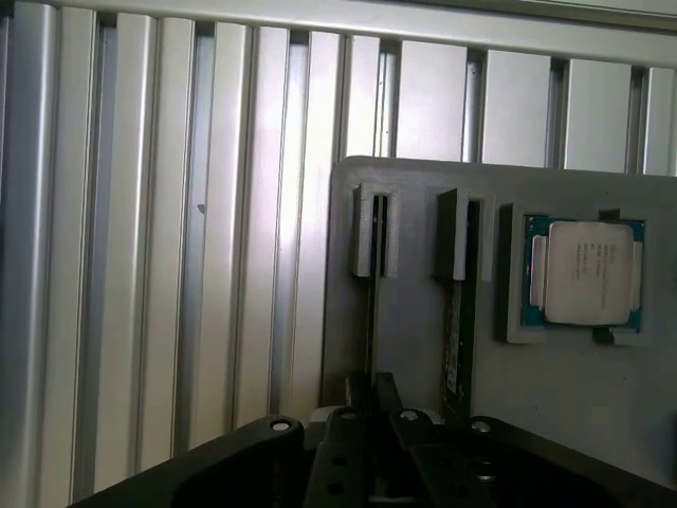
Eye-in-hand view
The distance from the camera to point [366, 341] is 170 millimeters.
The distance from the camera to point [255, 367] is 178 millimeters.
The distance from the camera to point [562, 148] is 189 millimeters.
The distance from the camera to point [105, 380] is 173 millimeters.
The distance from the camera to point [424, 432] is 99 millimeters.
